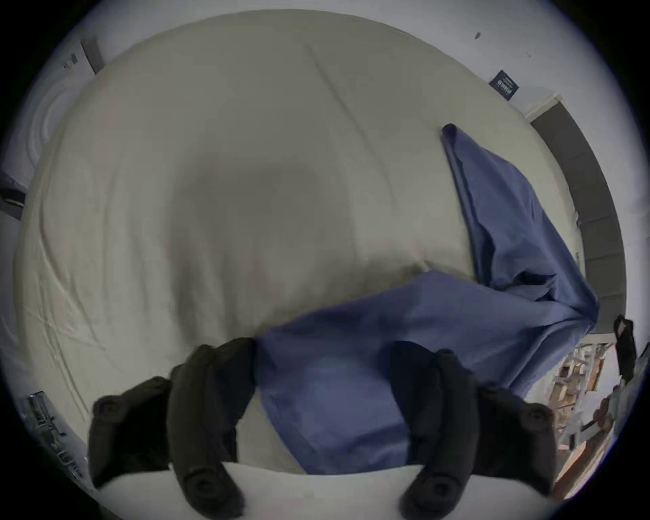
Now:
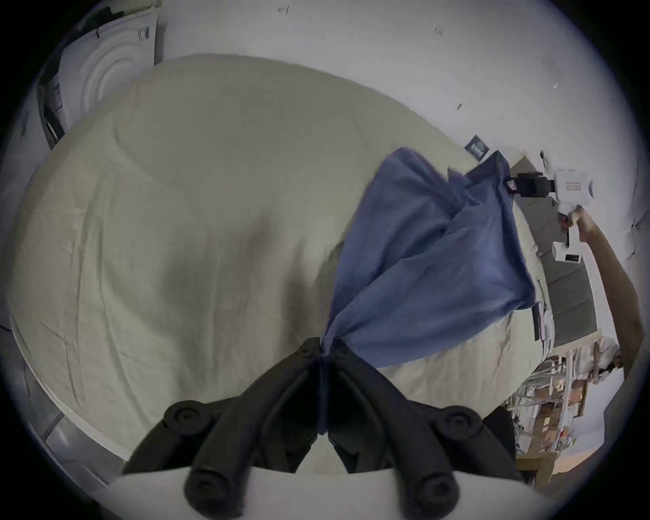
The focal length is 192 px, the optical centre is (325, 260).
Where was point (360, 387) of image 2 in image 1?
on the gripper
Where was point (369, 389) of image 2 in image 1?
on the gripper
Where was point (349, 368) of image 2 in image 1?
on the gripper
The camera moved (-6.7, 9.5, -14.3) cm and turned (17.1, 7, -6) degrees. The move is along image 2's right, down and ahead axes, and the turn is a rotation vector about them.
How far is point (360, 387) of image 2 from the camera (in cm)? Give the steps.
In image 1: it moves with the camera, so can't triangulate
Depth by eye ≈ 6.6 cm
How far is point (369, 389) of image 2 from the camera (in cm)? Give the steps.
In image 1: it moves with the camera, so can't triangulate
Depth by eye ≈ 6.4 cm
